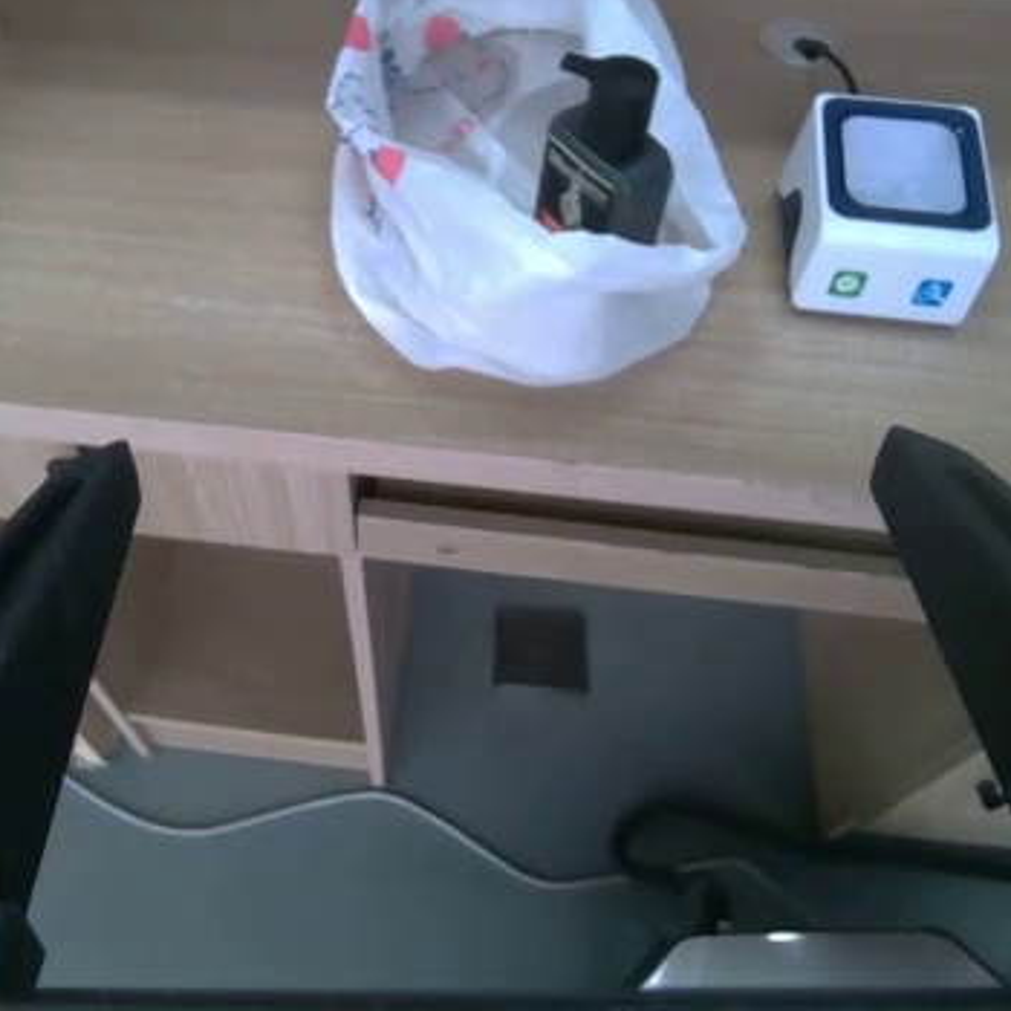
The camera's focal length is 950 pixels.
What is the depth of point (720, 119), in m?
0.628
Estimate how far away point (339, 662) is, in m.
1.052
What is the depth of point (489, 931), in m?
1.015
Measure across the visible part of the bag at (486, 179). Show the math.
Real span ≈ 21.5 cm
Edges: (333, 179), (726, 179)
Span in pixels = 726 - 333 = 393 px
